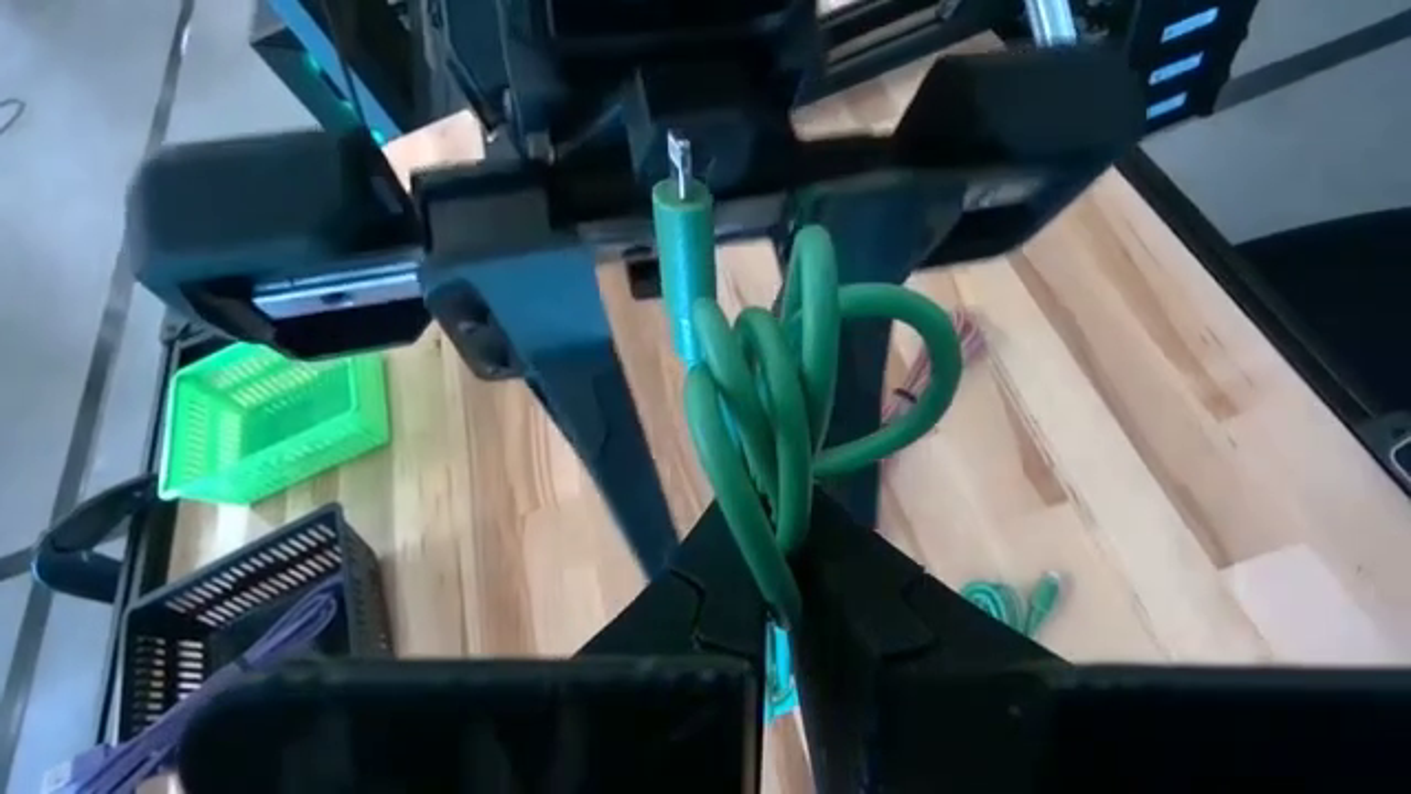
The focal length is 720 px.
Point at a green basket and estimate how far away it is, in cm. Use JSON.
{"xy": [276, 417], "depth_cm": 56.1}
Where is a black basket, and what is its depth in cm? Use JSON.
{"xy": [203, 618], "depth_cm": 46.7}
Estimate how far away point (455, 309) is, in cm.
13.3
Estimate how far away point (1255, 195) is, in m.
1.444
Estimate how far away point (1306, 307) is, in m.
0.406
